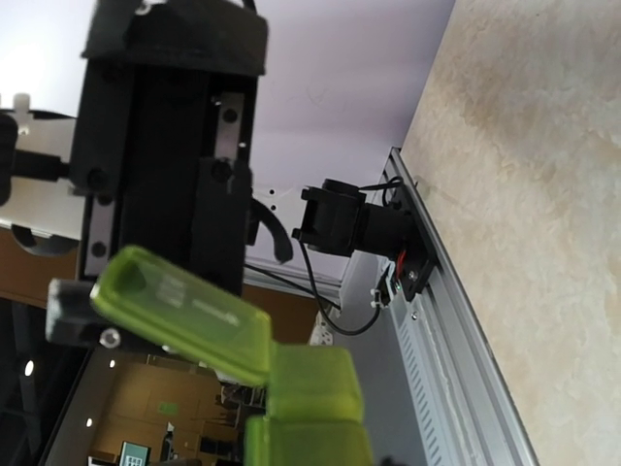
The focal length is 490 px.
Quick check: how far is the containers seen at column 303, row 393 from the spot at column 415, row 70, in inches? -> roughly 27.6 inches
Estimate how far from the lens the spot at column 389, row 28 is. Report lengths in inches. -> roughly 27.0 inches
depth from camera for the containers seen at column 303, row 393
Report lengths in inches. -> roughly 4.1 inches
